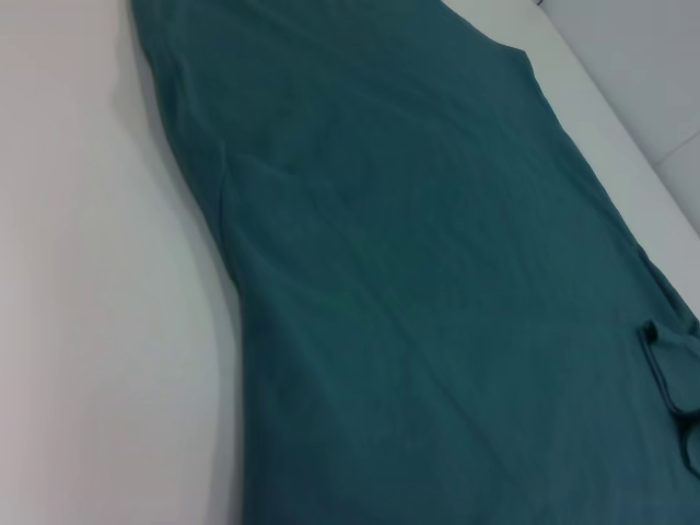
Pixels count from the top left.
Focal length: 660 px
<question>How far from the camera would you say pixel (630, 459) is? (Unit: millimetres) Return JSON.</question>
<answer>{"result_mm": 394}</answer>
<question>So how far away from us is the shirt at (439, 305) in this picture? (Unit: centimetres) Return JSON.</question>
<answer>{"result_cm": 36}</answer>
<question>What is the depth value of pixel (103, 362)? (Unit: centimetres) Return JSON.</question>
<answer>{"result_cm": 22}</answer>
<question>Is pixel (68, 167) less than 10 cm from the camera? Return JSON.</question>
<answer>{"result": false}</answer>
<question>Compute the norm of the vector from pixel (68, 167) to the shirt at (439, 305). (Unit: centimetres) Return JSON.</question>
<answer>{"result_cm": 19}</answer>
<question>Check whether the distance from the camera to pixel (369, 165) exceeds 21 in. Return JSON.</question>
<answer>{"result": false}</answer>
